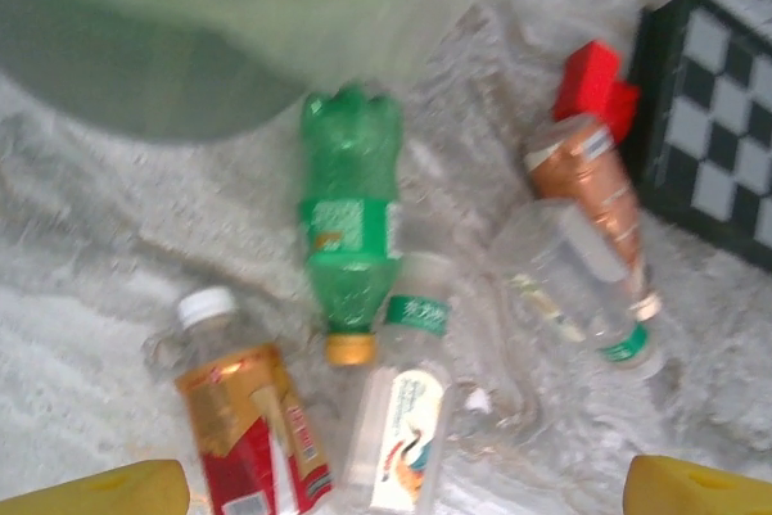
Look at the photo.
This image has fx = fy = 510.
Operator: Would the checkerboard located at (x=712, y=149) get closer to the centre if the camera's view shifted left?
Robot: no
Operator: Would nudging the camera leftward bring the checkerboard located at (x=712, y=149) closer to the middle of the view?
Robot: no
